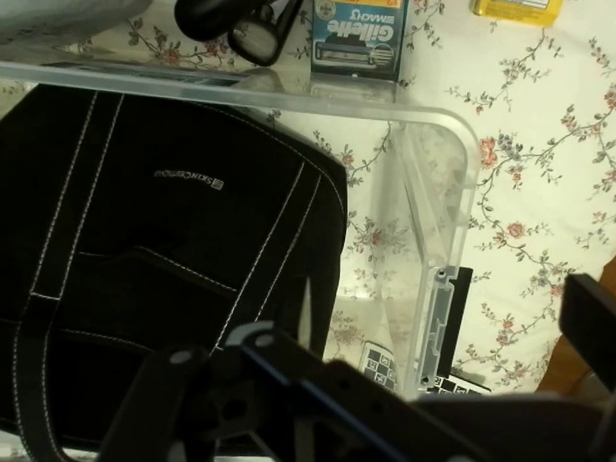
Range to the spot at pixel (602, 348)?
Looks like 5 in.
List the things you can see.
black bag, clear plastic bin, Gillette pack, yellow item, black object, floral cloth, black-and-white markers
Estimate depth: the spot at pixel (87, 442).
Maybe 19 in.
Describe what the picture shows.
A black bag with white stitching lies in a clear plastic bin on a floral cloth, with a blue Gillette pack, a black object and a yellow item beyond the bin.
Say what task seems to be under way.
possibly packing or unpacking a black bag in a bin
